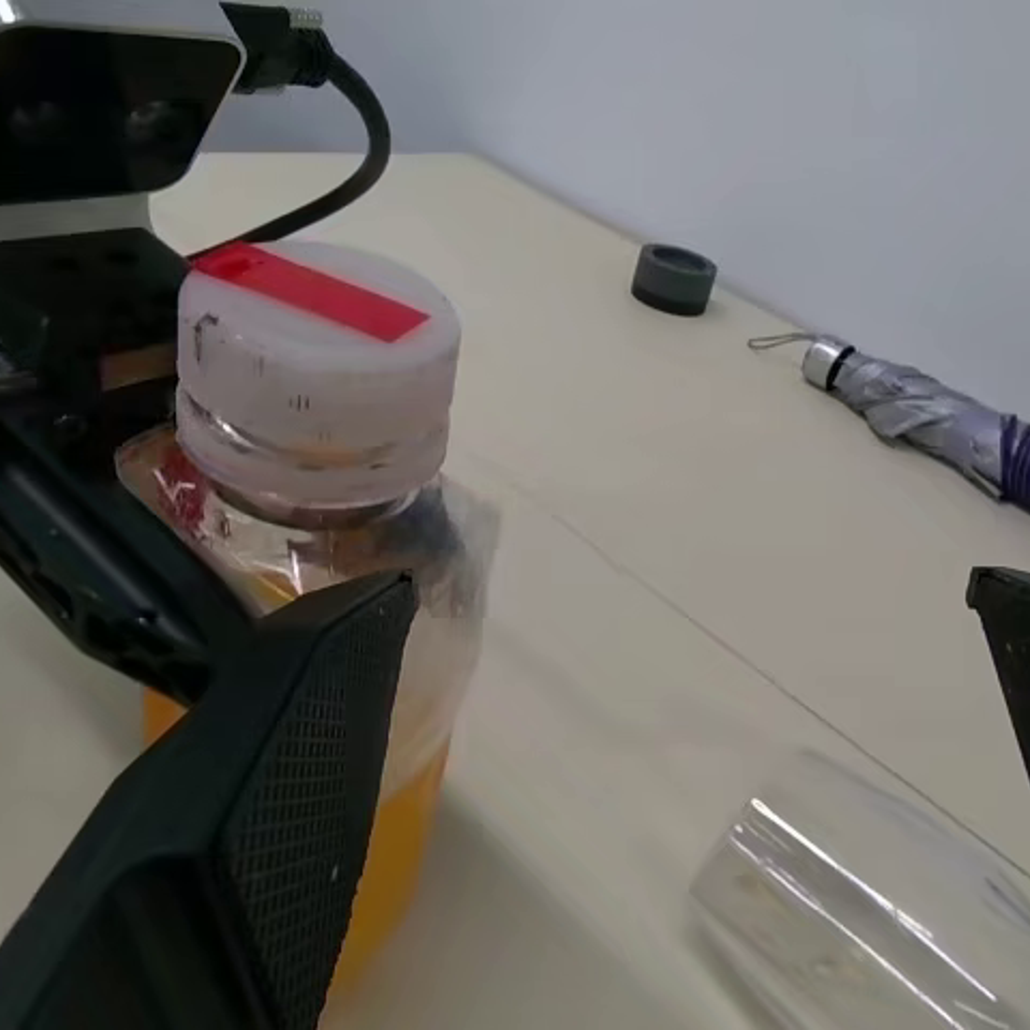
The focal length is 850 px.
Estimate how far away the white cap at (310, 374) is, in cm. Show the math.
Real size ≈ 3.7 cm
Edges: (179, 374), (453, 374)
Size in the image = 453 - 179 = 274 px
Distance from the camera = focal length × real size / size in the image = 850 × 3.7 / 274 = 11.5 cm
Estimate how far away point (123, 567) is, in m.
0.124
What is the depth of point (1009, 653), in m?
0.095
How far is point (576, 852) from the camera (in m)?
0.259
